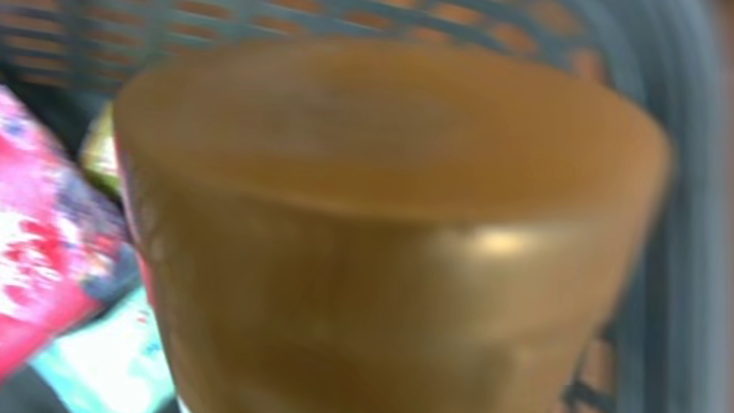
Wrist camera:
(1) Checking: how far is the surface at (289, 19) from my camera right now? Use inches. Tell me briefly.
Solution: The camera is 8.9 inches from the surface at (289, 19).
(2) Estimate depth: the surface at (724, 160). Use inches. Tell me briefly.
Solution: I'd say 8.3 inches.
(3) Is the surface at (87, 238) less than 20 inches from the camera? True or false?
Solution: true
(4) what depth is the surface at (711, 28) at
Use inches. Tell me briefly.
Solution: 8.6 inches, roughly.
(5) how far away is the surface at (628, 332) from the camera in this shot
Use inches. Tell me briefly.
Solution: I'd estimate 8.8 inches.
(6) The surface at (0, 36) — depth? Use inches. Tell me briefly.
Solution: Depth: 8.9 inches.
(7) Give an estimate of the distance between the surface at (711, 28) and the surface at (324, 37). Use inches. Tell me briefly.
Solution: 6.6 inches or so.
(8) From the viewpoint of this shot, is the surface at (324, 37) under 5 inches away? True or false?
Solution: false
